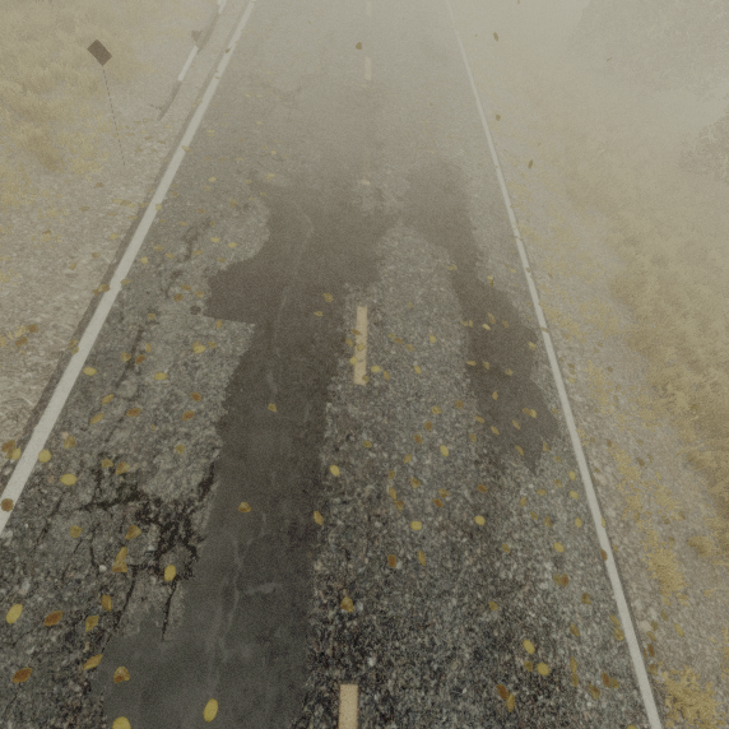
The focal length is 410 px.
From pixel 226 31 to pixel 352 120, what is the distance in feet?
16.3

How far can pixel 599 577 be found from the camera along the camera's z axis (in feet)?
17.5

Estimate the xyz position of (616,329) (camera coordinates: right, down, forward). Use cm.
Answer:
(533, -72, 881)

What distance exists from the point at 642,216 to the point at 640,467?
920 cm

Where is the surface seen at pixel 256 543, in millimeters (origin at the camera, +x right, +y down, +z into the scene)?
(-1180, 1964, 4347)

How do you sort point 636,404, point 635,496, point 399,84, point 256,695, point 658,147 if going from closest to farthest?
point 256,695 < point 635,496 < point 636,404 < point 399,84 < point 658,147

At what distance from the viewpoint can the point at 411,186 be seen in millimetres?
9210

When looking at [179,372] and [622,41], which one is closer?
[179,372]

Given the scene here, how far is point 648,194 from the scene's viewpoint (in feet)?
43.5

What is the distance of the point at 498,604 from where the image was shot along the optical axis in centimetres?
471

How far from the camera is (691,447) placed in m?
7.05

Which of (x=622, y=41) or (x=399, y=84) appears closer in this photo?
(x=399, y=84)

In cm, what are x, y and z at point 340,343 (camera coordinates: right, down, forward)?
(-37, -30, 620)

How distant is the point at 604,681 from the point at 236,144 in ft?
34.2

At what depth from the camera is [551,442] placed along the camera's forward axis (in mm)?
6361

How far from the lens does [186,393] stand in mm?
5141

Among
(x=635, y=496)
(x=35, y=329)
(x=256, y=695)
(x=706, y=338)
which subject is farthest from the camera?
(x=706, y=338)

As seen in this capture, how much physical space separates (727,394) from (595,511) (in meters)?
4.85

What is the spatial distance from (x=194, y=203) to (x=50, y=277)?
258cm

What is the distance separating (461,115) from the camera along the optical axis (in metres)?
12.2

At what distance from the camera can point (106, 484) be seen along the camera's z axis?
432cm

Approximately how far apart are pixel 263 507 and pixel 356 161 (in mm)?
7693
